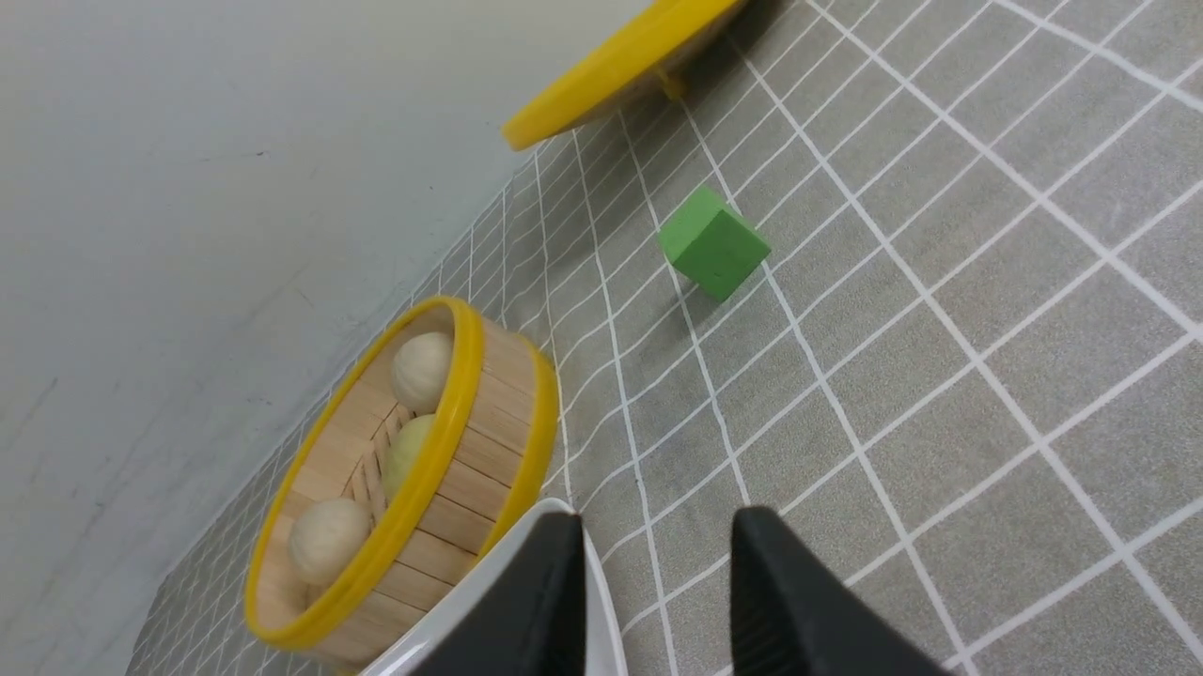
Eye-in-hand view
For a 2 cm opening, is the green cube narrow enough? No
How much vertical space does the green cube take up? 3.3 cm
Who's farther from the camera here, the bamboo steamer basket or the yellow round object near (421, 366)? The yellow round object
